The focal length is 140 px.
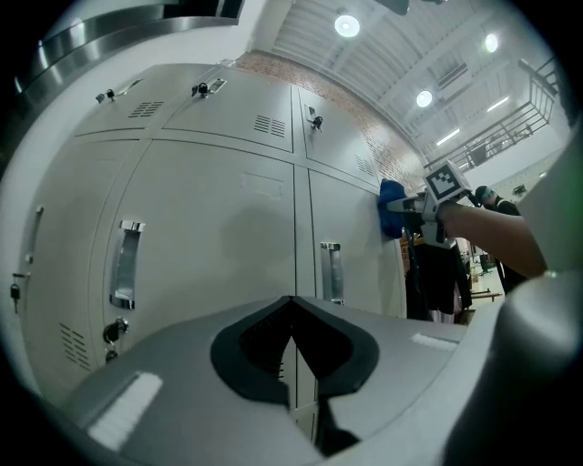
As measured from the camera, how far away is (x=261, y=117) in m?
0.254

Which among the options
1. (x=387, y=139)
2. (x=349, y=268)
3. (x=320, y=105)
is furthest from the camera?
(x=387, y=139)

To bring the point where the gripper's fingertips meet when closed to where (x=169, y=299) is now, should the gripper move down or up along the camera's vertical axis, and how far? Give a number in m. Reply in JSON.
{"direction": "down", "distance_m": 0.026}

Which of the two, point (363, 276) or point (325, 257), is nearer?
point (325, 257)

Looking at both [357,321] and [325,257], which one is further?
[325,257]

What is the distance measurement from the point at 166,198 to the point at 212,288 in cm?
13.4

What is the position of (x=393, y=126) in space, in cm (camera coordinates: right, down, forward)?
(315.4, -327.6, 302.4)

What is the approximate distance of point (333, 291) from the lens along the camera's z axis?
0.204 meters

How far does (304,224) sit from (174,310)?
21.2cm

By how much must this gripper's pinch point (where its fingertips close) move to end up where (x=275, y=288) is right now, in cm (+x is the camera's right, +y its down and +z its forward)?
(-2.9, 2.2, 6.2)

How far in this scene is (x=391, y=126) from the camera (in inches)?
116.50

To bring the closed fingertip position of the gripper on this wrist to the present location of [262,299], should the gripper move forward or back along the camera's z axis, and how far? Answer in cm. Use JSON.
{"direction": "forward", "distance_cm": 5.1}

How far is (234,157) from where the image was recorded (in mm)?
201

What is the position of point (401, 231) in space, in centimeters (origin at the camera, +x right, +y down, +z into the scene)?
(27.2, -0.1, 29.0)

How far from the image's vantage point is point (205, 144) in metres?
0.186

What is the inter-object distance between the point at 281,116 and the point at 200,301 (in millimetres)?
407

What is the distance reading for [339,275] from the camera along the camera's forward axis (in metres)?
0.217

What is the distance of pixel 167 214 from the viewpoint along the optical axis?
141mm

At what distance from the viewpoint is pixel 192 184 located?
16.4cm

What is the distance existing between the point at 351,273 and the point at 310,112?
18.17 inches

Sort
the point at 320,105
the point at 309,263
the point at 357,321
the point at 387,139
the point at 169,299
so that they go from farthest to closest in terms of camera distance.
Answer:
the point at 387,139
the point at 320,105
the point at 309,263
the point at 169,299
the point at 357,321

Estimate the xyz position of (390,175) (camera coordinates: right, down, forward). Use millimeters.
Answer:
(1384, -798, 1611)

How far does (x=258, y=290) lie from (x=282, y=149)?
9.95 inches

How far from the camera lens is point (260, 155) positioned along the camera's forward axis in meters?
0.223

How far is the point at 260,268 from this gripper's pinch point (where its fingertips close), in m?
0.079

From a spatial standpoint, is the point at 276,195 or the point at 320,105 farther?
the point at 320,105

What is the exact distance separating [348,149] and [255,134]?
27.5 centimetres
